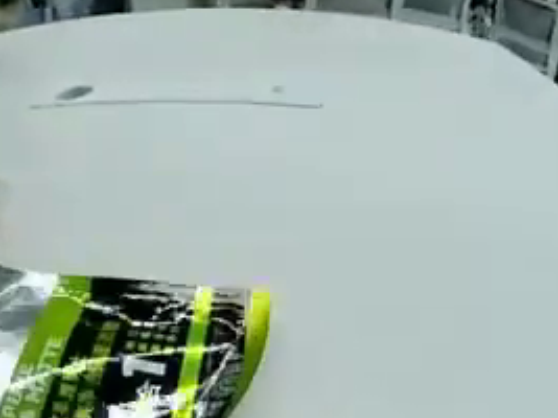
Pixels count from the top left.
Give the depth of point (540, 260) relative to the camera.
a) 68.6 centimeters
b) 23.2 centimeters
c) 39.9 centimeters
b) 23.2 centimeters
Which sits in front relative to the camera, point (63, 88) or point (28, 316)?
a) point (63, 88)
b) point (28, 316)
b) point (28, 316)
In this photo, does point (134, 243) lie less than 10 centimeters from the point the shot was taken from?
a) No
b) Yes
a) No
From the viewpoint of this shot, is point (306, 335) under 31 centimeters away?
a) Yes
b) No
a) Yes
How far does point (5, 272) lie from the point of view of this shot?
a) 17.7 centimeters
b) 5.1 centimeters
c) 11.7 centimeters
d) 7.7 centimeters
a) 17.7 centimeters
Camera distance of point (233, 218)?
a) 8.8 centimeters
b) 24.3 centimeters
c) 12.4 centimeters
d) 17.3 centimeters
b) 24.3 centimeters
